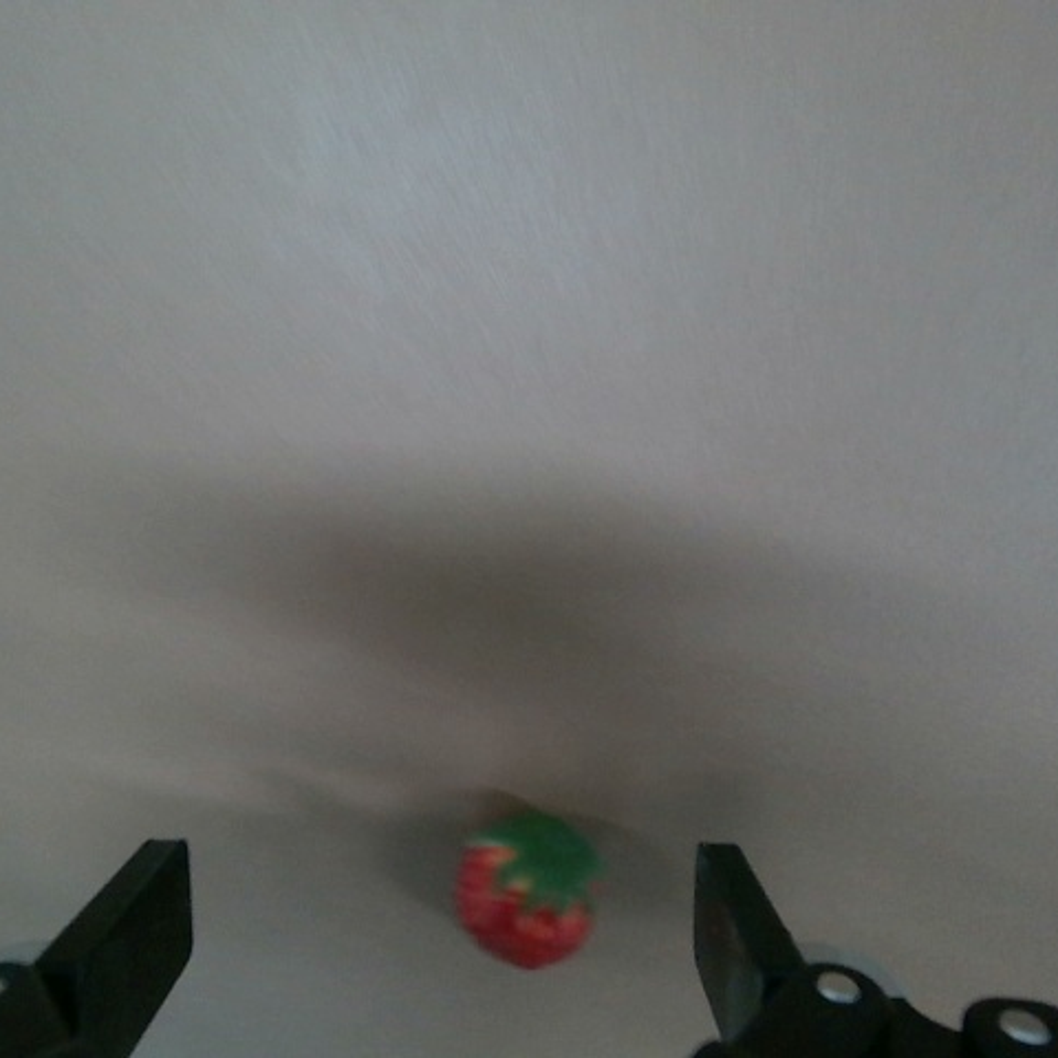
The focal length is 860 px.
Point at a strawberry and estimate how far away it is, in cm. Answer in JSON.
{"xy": [527, 871], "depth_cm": 18.0}
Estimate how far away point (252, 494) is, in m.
0.18
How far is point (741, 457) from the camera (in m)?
0.18
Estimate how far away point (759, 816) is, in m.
0.20
